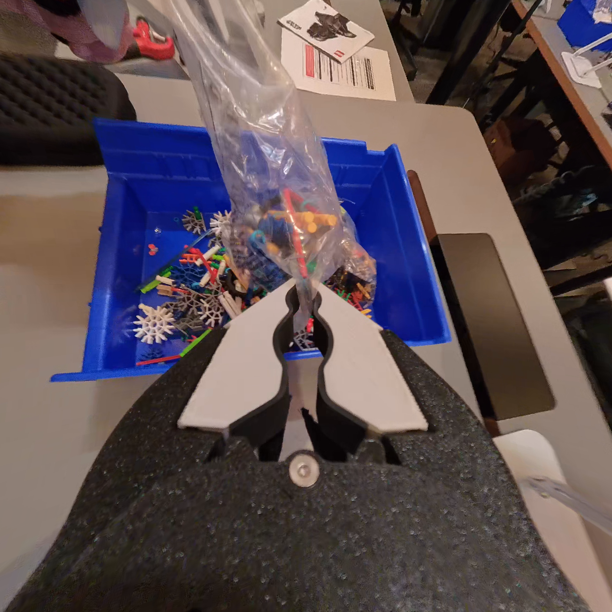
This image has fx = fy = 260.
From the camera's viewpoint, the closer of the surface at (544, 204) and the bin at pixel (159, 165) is the bin at pixel (159, 165).
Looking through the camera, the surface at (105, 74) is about 31 cm away.
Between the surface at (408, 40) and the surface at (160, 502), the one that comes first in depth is the surface at (160, 502).
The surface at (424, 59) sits 227 cm from the camera.
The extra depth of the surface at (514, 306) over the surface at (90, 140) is 7 cm.
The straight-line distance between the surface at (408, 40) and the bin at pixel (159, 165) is 306 cm.
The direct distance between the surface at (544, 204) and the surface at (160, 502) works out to 249 cm.
